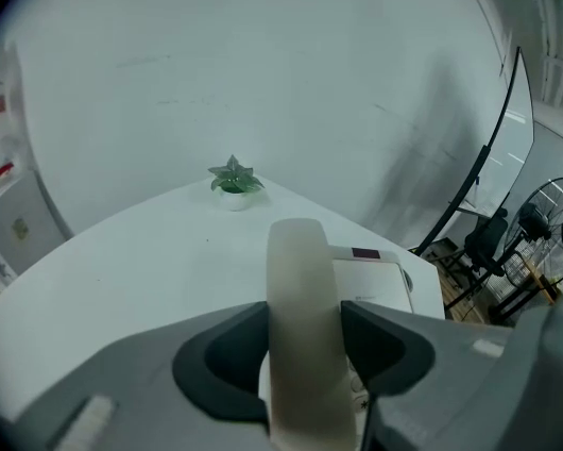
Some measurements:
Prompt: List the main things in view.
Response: potted plant, white table, pale elongated object, gripper fingers, whiteboard, fan, chair

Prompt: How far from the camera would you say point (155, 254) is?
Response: About 20.4 centimeters

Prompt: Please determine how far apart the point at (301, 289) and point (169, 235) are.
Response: About 24.1 centimeters

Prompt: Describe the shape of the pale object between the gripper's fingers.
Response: long with a rounded end

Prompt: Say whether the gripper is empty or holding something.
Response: holding something

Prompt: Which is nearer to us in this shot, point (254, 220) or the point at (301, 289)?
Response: The point at (301, 289)

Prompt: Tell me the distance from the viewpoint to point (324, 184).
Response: About 59.4 centimeters

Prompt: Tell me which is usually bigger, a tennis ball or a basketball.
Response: A basketball is usually bigger than a tennis ball.

